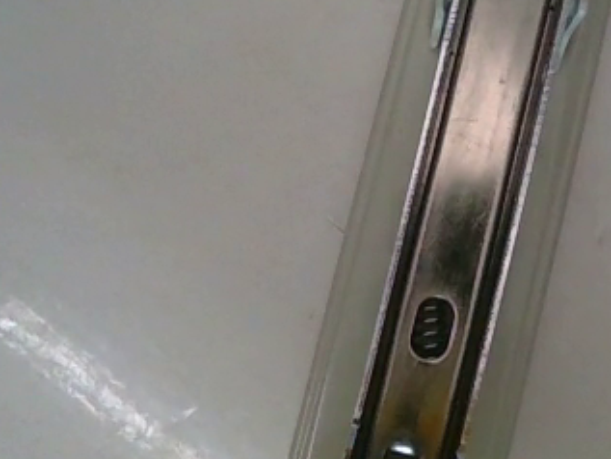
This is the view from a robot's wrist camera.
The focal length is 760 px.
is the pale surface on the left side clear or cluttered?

clear, just a bright streak

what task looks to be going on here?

can't tell from this close-up

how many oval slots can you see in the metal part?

one

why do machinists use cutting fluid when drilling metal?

It cools and lubricates the cut, so the drill bit lasts longer.

hey which is further back, the spot at x=482, y=164 or the surface at x=155, y=321
Reply in plain English.

My answer is the surface at x=155, y=321.

